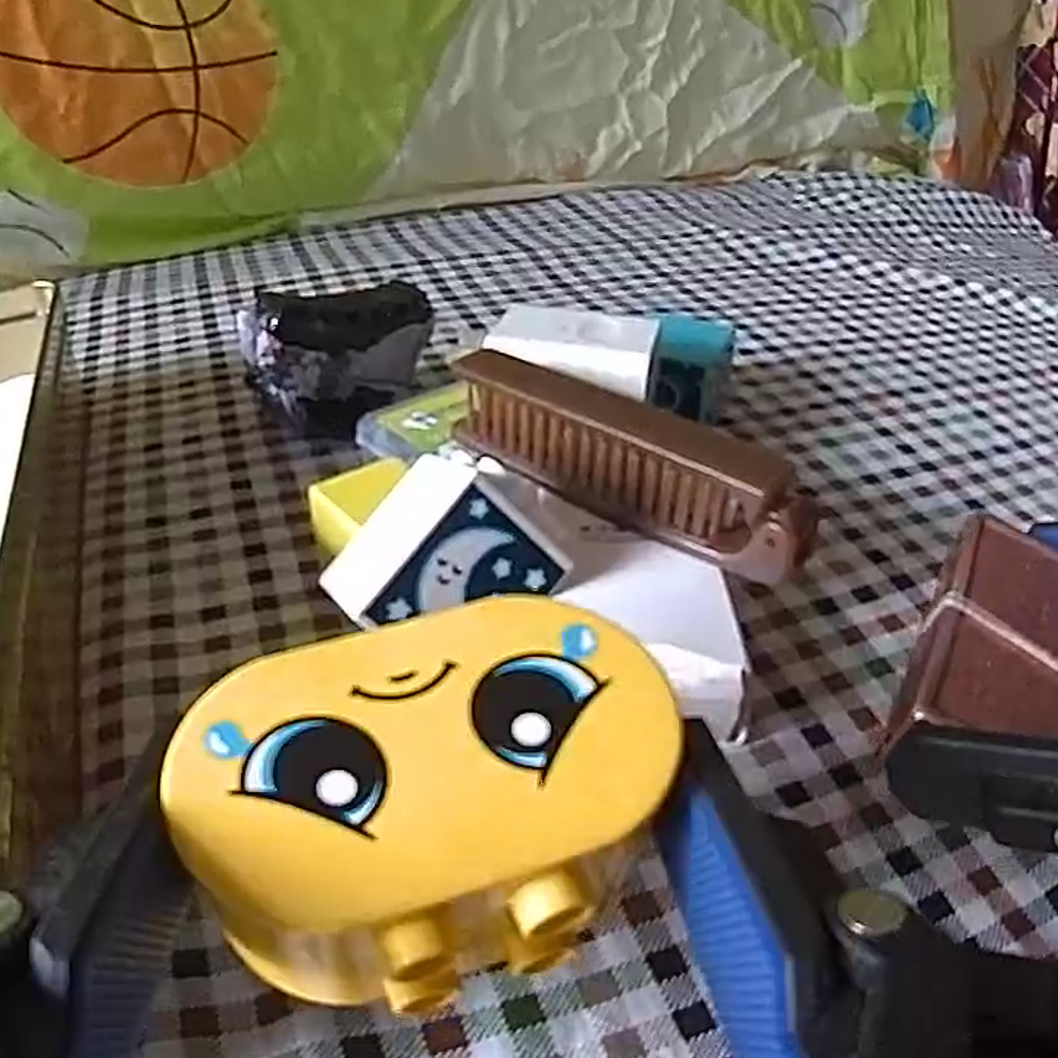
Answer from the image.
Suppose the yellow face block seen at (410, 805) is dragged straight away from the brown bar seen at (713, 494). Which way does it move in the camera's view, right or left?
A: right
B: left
B
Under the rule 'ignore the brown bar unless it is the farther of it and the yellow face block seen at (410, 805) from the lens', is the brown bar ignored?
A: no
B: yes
A
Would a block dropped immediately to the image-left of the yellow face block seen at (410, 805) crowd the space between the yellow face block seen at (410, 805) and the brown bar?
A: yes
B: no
B
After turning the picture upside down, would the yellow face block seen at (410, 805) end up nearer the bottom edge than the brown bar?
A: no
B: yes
A
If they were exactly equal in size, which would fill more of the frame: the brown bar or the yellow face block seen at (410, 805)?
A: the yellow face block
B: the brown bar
A
